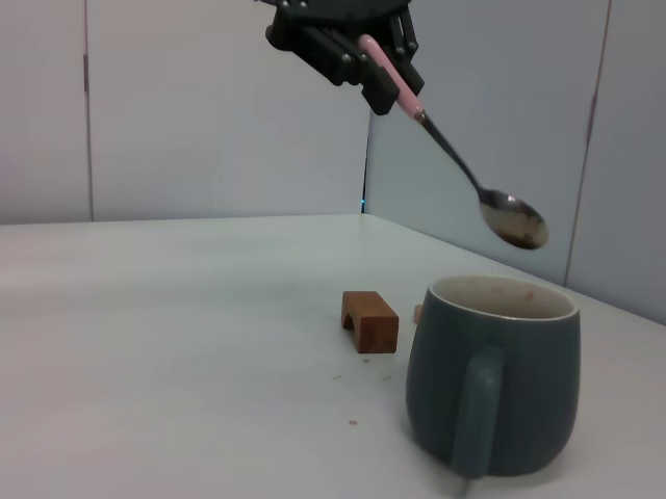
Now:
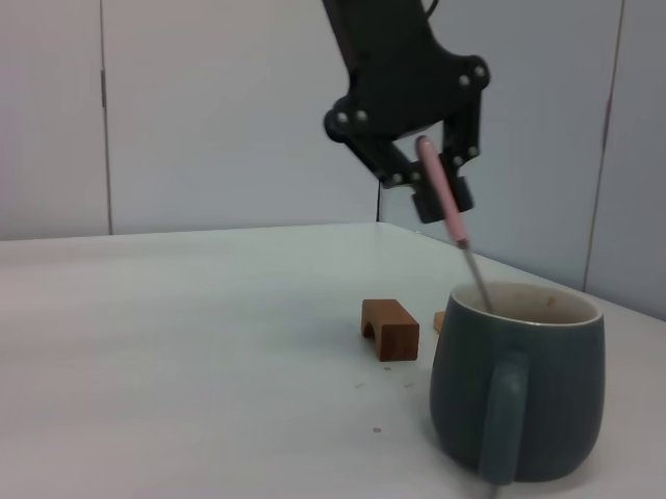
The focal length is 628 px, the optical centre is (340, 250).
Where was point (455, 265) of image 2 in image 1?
[438, 259]
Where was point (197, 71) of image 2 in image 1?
[181, 57]
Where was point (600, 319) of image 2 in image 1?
[576, 314]
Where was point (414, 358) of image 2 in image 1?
[393, 350]
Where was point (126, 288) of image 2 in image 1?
[105, 276]
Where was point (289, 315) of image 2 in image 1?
[270, 306]
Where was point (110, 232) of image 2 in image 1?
[92, 219]
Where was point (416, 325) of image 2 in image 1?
[396, 318]
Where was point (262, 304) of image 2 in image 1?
[243, 294]
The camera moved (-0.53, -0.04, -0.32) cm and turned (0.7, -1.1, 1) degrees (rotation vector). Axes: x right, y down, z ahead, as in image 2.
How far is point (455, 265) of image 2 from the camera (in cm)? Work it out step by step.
Same point in image 1: (438, 259)
Lens distortion: small
With the camera's turn undone = (438, 259) rotated by (-0.7, 1.1, -1) degrees = (451, 265)
Disparity in x = 451 - 455 = -4 px, too small to triangulate
Estimated depth ≈ 77.5 cm
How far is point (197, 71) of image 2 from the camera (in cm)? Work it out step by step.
Same point in image 1: (181, 57)
Lens distortion: small
With the camera's turn undone = (181, 57) rotated by (-0.7, 1.1, -1) degrees = (191, 69)
Disparity in x = 191 - 197 = -6 px, too small to triangulate
Estimated depth ≈ 83.6 cm
